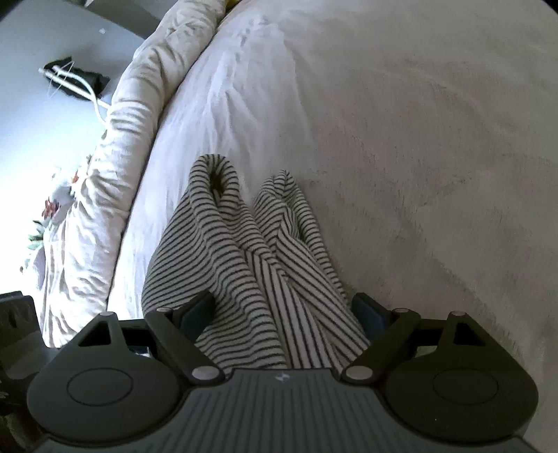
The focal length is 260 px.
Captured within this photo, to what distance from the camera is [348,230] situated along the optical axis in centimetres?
15.3

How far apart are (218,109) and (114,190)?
11.41 inches

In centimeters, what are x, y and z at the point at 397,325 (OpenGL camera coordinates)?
(3.8, -3.1, -7.8)

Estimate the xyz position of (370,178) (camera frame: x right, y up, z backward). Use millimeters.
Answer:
(54, 36, -153)

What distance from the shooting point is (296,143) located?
20.5cm

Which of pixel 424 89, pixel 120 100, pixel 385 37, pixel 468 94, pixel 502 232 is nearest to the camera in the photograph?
pixel 502 232

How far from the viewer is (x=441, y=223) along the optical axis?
0.388 ft

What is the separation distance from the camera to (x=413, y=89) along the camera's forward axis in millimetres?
146

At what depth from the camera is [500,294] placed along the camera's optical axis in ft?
0.289

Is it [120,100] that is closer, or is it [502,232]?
[502,232]

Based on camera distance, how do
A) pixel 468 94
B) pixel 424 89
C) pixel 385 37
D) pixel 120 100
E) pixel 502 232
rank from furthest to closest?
pixel 120 100 → pixel 385 37 → pixel 424 89 → pixel 468 94 → pixel 502 232

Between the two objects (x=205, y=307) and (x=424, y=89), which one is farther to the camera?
(x=424, y=89)

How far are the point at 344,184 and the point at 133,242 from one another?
0.399 m

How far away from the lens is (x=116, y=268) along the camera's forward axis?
1.450 ft

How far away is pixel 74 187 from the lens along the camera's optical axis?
1657 millimetres

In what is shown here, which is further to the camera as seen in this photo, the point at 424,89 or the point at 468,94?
the point at 424,89

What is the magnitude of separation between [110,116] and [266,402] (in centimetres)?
69.1

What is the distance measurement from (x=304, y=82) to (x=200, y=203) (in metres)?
0.179

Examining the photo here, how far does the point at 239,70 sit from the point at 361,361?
0.412 m

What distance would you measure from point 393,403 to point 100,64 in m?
3.410

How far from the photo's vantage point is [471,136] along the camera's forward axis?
0.114 meters

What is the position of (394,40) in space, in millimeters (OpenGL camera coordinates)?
(100, 177, -166)

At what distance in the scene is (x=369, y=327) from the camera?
101 mm
